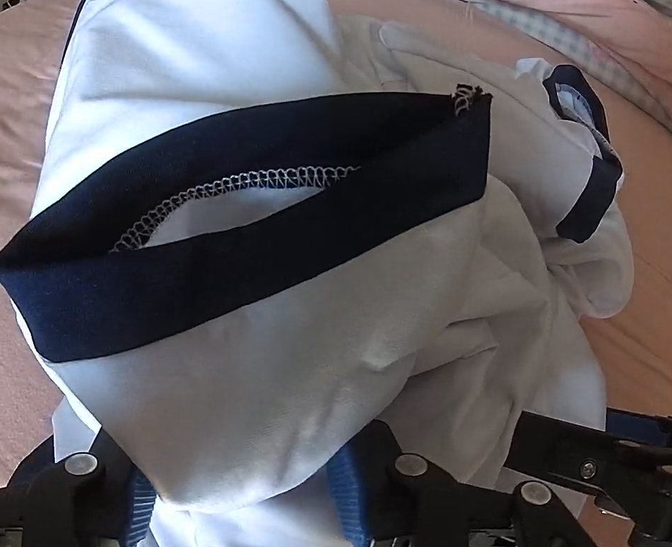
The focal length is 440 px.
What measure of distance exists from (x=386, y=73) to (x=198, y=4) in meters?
0.09

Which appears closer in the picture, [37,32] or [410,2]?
[37,32]

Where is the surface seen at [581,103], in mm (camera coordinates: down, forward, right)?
(-118, 262, 185)

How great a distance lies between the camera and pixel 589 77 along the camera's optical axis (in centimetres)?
66.1

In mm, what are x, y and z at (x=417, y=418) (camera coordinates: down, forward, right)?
(43, 125, 26)

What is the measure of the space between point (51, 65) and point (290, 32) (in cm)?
36.6

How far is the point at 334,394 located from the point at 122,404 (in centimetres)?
4.2

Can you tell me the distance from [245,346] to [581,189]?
0.15 meters

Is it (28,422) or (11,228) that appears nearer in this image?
(28,422)

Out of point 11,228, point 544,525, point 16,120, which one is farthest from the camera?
point 16,120

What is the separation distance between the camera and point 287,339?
0.269 ft

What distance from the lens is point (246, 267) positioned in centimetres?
7.7

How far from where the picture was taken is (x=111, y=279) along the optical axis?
2.69 inches

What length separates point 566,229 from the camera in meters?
0.17

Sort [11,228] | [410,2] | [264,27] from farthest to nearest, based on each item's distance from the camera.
[410,2] → [11,228] → [264,27]

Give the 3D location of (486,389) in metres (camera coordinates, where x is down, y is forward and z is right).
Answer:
(0.037, 0.134, 0.051)

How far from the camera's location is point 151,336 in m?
0.07

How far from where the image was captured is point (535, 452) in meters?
0.13

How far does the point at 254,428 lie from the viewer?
0.08 metres

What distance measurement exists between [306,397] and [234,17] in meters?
0.13

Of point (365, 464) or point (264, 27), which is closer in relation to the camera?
point (365, 464)

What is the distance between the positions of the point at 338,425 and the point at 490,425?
0.07m

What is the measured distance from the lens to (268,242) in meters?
0.08
